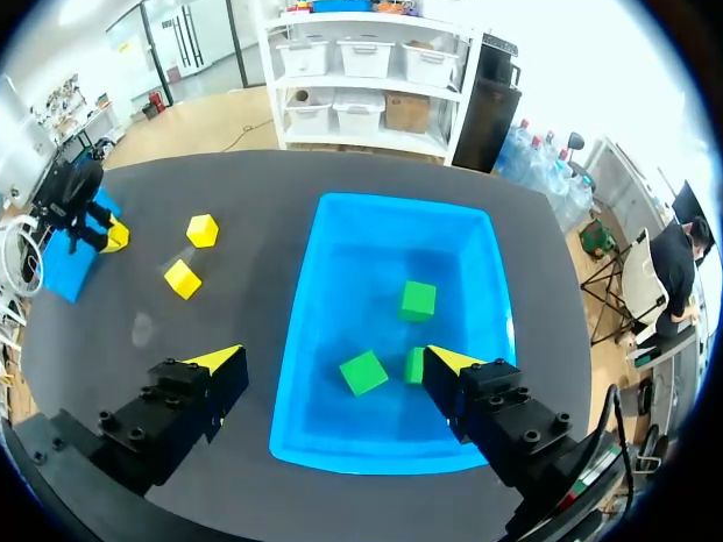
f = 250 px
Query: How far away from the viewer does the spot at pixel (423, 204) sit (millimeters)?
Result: 224
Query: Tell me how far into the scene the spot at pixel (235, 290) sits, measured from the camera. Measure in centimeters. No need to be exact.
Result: 25
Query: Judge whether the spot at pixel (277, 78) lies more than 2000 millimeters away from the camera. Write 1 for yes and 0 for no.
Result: 0
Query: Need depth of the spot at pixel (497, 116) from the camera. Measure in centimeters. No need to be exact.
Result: 111
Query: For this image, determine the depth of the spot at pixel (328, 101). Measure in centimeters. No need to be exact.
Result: 120
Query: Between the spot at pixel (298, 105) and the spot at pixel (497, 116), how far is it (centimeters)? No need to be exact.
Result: 120
